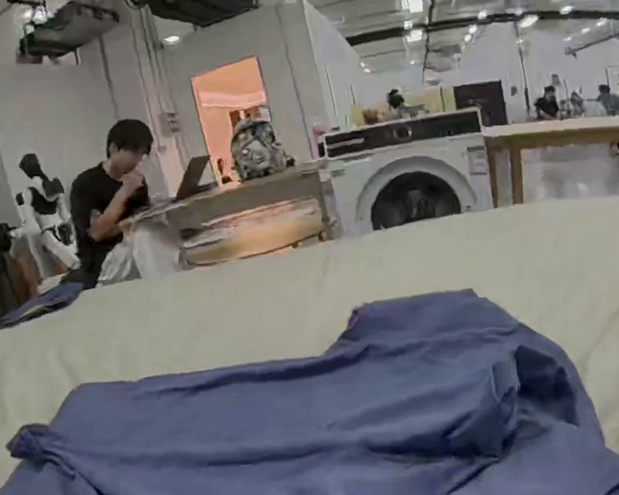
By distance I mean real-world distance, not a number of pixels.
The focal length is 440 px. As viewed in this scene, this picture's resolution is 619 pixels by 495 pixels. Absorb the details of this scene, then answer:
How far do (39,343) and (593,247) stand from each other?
1.218 meters

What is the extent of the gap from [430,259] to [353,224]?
0.919 meters

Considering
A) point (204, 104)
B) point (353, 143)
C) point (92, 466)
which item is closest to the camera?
point (92, 466)

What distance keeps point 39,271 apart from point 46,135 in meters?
1.819

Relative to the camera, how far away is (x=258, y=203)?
1.886 meters

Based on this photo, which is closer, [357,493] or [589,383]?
[357,493]

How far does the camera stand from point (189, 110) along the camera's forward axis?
22.197 feet

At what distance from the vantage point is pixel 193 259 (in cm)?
205.2

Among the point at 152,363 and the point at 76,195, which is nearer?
the point at 152,363

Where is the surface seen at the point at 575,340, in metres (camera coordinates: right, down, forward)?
(0.292, 0.094, 0.416)

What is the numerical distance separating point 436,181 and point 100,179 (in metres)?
1.520

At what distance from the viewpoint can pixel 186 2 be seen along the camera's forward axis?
17.533 feet

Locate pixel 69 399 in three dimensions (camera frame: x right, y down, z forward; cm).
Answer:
(-37.9, 21.4, 59.4)

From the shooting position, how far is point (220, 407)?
48.5cm

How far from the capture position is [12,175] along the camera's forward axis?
4644 mm

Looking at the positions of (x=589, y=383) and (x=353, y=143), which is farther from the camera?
(x=353, y=143)

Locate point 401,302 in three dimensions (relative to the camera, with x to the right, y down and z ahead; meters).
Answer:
(0.109, 0.065, 0.514)

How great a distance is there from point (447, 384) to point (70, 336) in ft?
2.938

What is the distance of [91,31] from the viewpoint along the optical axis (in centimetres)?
558.0

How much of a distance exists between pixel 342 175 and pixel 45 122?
5.350 m

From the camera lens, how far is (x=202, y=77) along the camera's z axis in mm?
6735

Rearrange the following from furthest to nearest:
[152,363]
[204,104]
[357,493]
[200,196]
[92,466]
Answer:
1. [204,104]
2. [200,196]
3. [152,363]
4. [92,466]
5. [357,493]

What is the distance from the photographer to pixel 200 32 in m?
6.471
